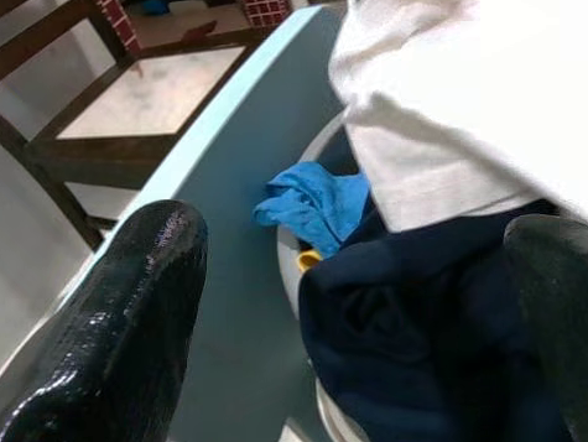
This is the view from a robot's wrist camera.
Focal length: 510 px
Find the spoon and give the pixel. not found
How far into the scene is the navy cloth located at (x=421, y=360), counting from the camera? Report lengths in centimetres. Number only. 21.9
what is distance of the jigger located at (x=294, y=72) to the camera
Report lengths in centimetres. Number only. jigger not found
